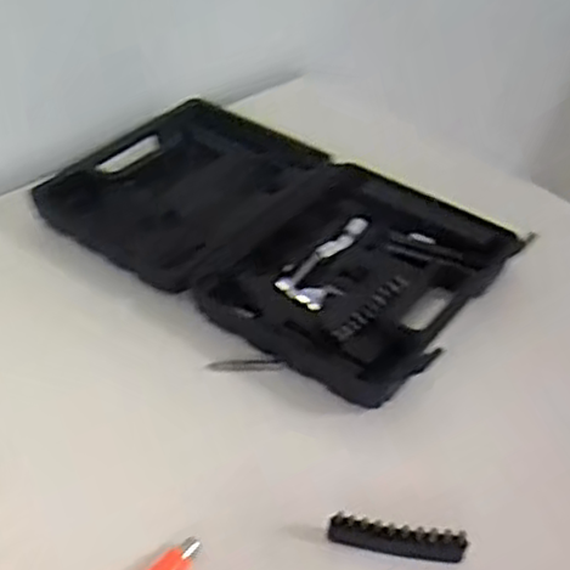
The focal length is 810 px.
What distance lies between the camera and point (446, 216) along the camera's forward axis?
630 mm

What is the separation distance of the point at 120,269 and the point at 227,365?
0.410 ft

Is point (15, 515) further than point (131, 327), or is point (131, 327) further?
point (131, 327)

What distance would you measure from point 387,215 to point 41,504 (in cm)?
33.4

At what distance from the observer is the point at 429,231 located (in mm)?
634

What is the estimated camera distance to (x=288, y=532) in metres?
0.456

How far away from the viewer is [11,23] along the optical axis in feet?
3.507

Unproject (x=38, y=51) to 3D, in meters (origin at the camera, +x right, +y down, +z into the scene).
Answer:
(-0.328, -0.310, 1.073)

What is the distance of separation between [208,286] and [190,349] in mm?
48

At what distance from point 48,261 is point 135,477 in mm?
208

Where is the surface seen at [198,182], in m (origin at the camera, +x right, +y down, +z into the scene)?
(-0.072, -0.084, 0.671)

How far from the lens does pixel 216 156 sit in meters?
0.691

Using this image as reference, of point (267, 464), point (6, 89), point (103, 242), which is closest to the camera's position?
point (267, 464)

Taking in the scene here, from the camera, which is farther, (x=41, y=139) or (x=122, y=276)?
(x=41, y=139)

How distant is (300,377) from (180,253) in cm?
14.8

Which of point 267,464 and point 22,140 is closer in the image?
point 267,464

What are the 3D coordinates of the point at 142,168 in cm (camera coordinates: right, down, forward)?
(-12.0, -9.8, 67.8)

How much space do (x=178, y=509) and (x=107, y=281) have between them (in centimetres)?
20.3

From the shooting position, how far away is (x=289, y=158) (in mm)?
681

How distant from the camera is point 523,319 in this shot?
0.808 m

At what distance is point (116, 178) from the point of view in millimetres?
664

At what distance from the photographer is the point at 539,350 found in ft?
2.667

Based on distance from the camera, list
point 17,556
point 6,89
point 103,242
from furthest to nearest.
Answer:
point 6,89
point 103,242
point 17,556
